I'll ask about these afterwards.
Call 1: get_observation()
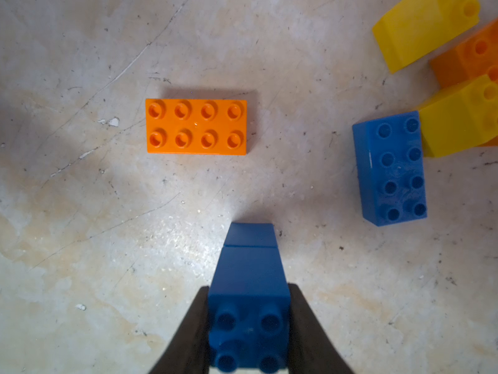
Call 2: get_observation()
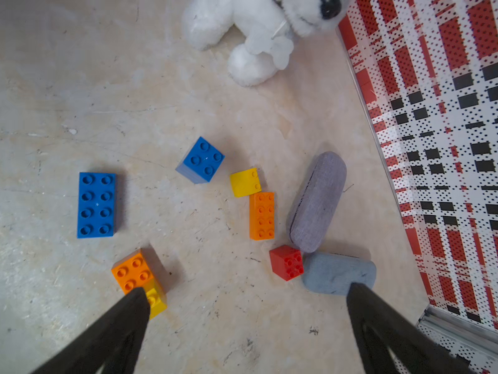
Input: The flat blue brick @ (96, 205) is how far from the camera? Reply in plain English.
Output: Looking through the camera, the flat blue brick @ (96, 205) is about 21.8 centimetres away.
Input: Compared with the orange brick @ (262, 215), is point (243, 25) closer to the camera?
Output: Yes.
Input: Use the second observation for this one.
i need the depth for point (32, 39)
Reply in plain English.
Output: Point (32, 39) has a depth from the camera of 21.1 centimetres.
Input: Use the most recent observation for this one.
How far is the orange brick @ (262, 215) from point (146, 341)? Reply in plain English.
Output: The 3D distance between the orange brick @ (262, 215) and point (146, 341) comes to 20.2 centimetres.
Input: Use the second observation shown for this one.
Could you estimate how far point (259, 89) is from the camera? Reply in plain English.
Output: The distance from the camera to point (259, 89) is 32.6 centimetres.
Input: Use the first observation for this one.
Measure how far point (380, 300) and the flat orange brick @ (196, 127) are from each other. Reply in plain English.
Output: Straight-line distance, point (380, 300) to the flat orange brick @ (196, 127): 18.4 centimetres.
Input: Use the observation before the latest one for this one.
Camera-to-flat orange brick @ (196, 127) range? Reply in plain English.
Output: Relative to the camera, the flat orange brick @ (196, 127) sits at a depth of 13.3 centimetres.
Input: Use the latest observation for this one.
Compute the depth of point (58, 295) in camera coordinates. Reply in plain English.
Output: Point (58, 295) sits 21.8 centimetres from the camera.
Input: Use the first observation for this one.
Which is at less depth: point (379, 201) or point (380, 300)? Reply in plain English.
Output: Between point (379, 201) and point (380, 300), the one more in the foreground is point (379, 201).
